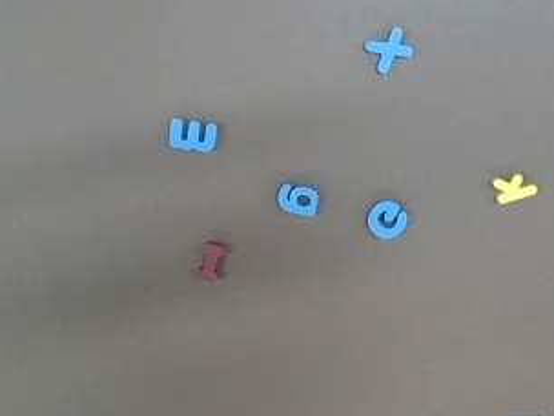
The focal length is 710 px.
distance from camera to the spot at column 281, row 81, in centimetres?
The camera is 56.3 centimetres from the spot at column 281, row 81.
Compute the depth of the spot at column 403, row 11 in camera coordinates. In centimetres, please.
Estimated at 54.2 centimetres.
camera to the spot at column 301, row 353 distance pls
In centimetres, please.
61.9 centimetres.
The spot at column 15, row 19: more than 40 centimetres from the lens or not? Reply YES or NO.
YES
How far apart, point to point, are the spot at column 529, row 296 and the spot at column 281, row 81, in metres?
Roughly 0.278 metres in a straight line.
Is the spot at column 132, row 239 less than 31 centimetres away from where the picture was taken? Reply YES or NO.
NO
